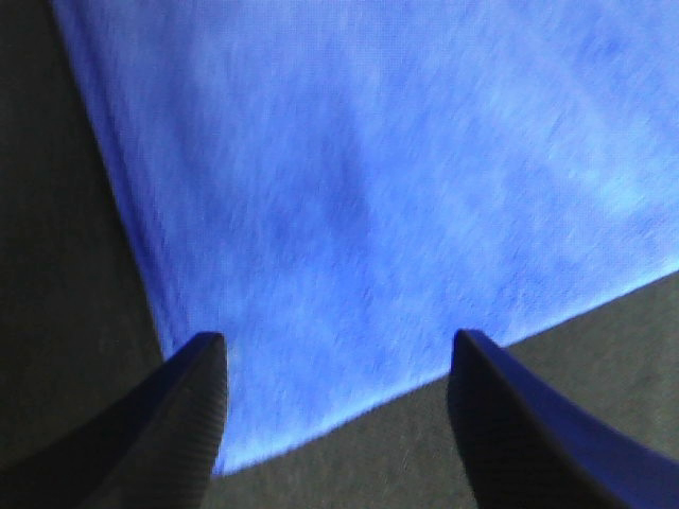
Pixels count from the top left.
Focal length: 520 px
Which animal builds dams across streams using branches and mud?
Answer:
The beaver builds dams from branches and mud.
Has the towel at column 371, row 171 got more than 100 mm of space between it and the camera?
Answer:
Yes.
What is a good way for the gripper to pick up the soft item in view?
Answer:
Pinch it gently by an edge or corner and lift slowly so it doesn't slip or bunch up.
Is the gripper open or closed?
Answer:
Open
What's the depth of the point at column 414, row 311 in this frame in millimeters?
Answer:
200 mm.
Tell me how far into the scene the point at column 665, row 287 sits, measured from the camera. I need it in millimeters.
Answer:
Its depth is about 266 mm.
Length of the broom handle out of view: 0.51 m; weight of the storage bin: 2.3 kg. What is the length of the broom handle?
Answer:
0.51 m
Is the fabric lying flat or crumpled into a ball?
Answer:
Lying flat
